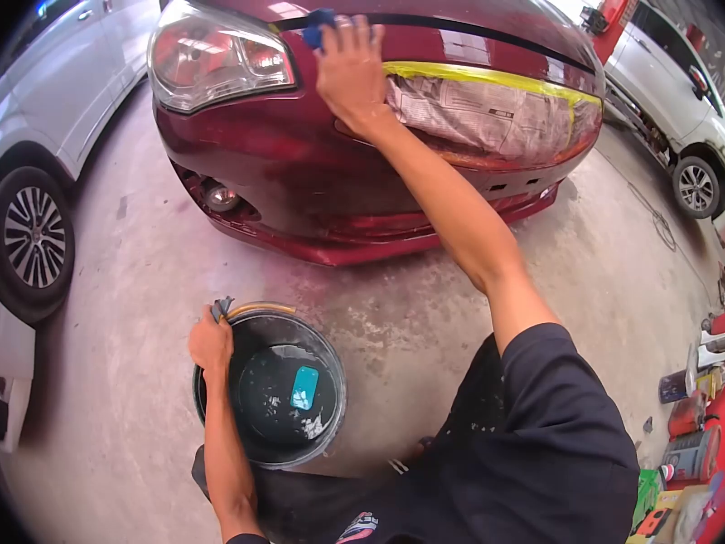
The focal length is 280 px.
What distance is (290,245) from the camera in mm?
707

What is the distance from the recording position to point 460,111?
0.393 meters

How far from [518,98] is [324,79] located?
1.123 feet

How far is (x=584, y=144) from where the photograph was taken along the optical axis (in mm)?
577

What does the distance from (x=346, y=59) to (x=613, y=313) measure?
62.01 inches

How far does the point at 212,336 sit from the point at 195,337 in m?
0.045

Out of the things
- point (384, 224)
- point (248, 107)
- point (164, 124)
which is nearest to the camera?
point (248, 107)

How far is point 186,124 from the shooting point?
40.3 centimetres

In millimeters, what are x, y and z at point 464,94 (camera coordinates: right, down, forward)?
(166, -295, 373)

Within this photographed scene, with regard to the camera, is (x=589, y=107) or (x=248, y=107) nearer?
(x=248, y=107)

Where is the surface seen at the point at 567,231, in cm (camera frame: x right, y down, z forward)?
(108.8, -22.3, 118.5)

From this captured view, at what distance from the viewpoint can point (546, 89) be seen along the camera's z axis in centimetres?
37.0

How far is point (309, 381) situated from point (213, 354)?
293 millimetres

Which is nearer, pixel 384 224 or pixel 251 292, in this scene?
pixel 384 224

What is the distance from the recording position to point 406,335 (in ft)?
2.833

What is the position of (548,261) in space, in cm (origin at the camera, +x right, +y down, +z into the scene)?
(84.0, -5.4, 106.1)

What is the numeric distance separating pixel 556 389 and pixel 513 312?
0.292ft

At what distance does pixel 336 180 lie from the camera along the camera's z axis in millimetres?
676

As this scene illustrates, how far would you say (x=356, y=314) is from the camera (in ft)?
2.895

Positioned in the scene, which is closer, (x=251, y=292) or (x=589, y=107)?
(x=589, y=107)

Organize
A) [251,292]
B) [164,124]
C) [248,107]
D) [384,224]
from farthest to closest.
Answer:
[251,292]
[384,224]
[164,124]
[248,107]

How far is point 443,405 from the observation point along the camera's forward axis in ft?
2.478

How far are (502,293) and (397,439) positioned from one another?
2.073ft
